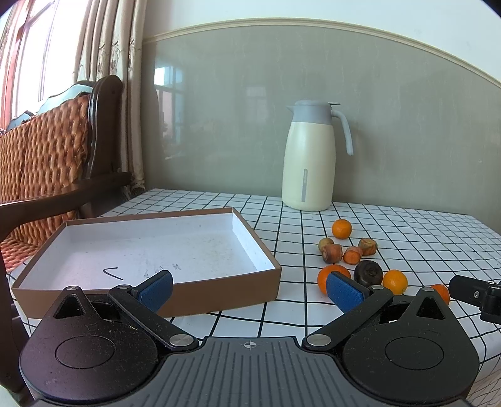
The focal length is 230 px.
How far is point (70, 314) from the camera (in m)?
0.069
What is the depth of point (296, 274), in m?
0.317
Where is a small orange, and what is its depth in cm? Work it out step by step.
Position in the image: (341, 228)
Opposite edges: (341, 219), (341, 239)
Size in pixels = 239 - 219 = 20 px
True size ≈ 3.7 cm
Distance = focal length × true size / size in pixels = 230 × 3.7 / 20 = 42.5 cm
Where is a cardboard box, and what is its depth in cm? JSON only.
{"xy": [219, 265], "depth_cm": 33.0}
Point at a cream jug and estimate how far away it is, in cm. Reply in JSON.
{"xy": [310, 147], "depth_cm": 51.2}
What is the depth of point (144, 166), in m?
0.750
